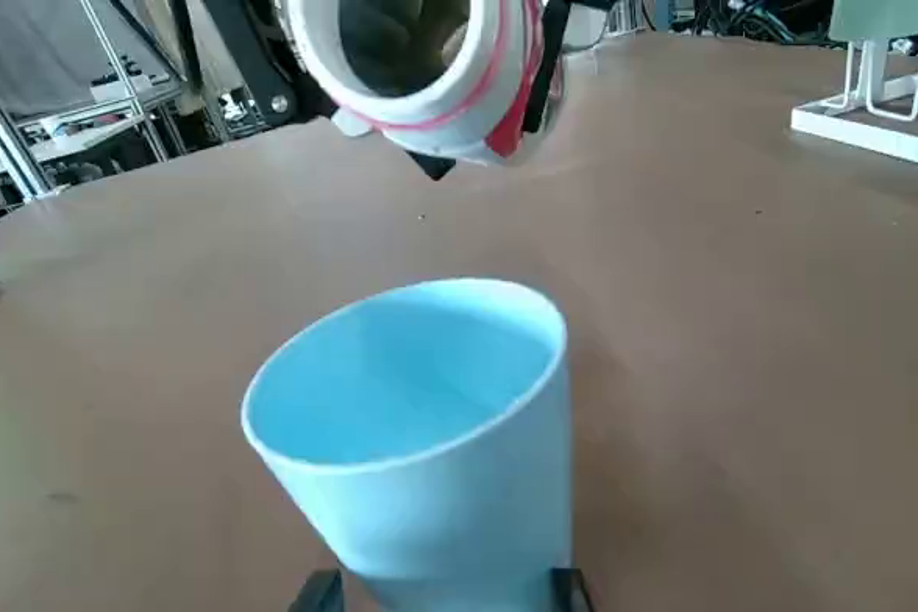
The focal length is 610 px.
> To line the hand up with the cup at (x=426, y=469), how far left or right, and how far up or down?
Needs 2 millimetres to the left and 43 millimetres up to point at the cup at (x=426, y=469).
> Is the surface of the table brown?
Yes, the tabletop is brown.
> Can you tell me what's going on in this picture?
A light blue cup is held between dark gripper tips above a brown tabletop, with a white and pink round-mouthed container held by black robotic parts at the top and cables and metal frames in the background.
